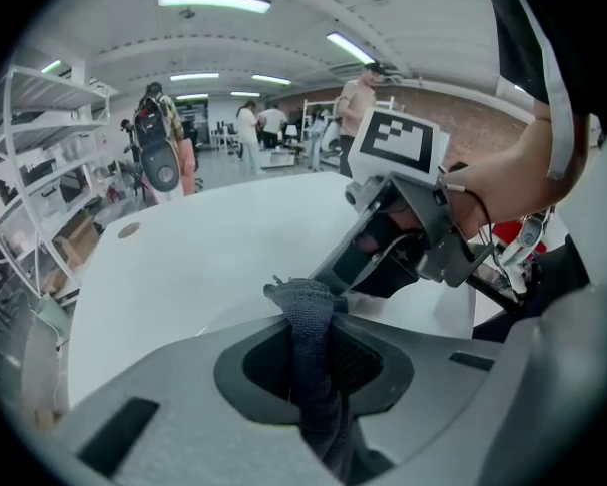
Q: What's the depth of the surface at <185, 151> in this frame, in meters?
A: 1.501 m
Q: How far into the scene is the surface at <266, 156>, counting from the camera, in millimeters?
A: 3586 mm
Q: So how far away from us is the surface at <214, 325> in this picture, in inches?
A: 5.5 in
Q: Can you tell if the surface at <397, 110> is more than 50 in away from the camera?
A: Yes
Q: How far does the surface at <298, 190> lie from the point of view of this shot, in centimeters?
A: 44.3 cm
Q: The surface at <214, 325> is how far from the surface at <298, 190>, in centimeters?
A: 40.0 cm
